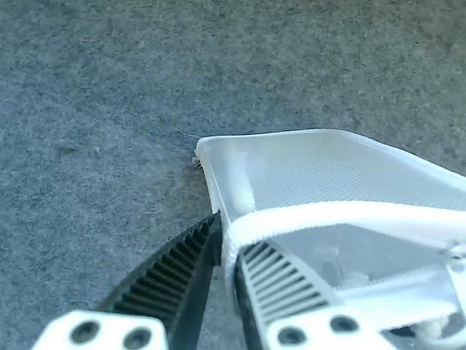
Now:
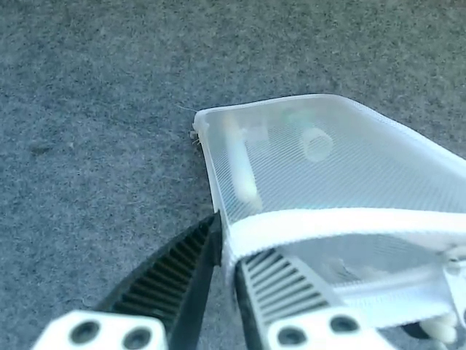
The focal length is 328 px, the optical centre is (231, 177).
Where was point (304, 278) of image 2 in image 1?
on the gripper
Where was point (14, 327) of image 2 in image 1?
[17, 322]
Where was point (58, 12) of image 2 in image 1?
[101, 20]
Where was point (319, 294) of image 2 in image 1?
on the gripper
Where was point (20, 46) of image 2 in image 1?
[60, 48]
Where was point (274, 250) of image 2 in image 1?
moved
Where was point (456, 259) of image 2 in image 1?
moved
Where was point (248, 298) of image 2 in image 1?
on the gripper
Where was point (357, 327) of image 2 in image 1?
on the gripper
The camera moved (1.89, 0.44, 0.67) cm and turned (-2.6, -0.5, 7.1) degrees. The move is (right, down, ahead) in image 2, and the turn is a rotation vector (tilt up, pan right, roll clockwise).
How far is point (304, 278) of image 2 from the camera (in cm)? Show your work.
In image 1: it moves with the camera, so can't triangulate
Depth ~ 8.7 cm
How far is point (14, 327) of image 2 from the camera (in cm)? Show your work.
In image 1: (17, 322)
Lens distortion: small
Corrected for the turn = (17, 322) rotated by (2.6, 0.5, -7.1) degrees = (43, 328)
Parallax in x = 43 - 14 = 29 px
Pixels from centre = 43 - 231 = -188 px
Depth = (focal length * move right - pixels from centre * move ahead) / parallax = (328 * 1.89 - (-188) * 0.67) / 29 = (619.92 - (-125.96)) / 29 = 745.88 / 29 = 25.7 cm
